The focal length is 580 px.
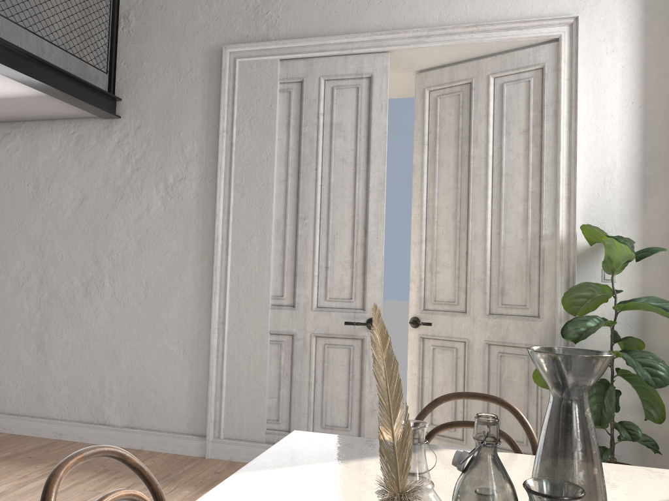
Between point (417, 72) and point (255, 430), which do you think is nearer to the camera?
point (255, 430)

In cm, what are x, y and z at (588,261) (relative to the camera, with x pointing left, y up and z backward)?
(-152, -3, -348)

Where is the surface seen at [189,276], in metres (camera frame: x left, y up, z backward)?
(1.04, -0.15, -4.18)

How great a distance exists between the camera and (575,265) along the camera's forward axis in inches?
136

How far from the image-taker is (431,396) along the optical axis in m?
4.03

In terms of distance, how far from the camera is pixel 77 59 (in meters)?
4.55

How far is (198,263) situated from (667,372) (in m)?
2.98

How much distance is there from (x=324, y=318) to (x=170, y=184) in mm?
1517

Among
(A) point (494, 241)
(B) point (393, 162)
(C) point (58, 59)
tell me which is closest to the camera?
(A) point (494, 241)

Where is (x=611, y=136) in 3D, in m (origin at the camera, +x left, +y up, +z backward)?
(-1.67, 0.72, -3.48)

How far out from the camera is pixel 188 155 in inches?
167

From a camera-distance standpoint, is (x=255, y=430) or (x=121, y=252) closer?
(x=255, y=430)

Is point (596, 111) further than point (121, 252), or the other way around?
point (121, 252)

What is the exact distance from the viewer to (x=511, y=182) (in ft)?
12.4

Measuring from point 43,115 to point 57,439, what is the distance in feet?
8.10

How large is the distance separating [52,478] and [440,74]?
12.3ft

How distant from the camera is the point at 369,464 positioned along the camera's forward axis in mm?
1504

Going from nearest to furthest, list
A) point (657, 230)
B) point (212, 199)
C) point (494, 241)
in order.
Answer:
point (657, 230) → point (494, 241) → point (212, 199)

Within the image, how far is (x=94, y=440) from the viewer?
428cm

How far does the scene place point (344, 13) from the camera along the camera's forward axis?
13.0ft

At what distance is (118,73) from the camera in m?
4.44

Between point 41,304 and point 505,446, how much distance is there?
357cm

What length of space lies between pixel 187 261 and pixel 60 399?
1.49 m
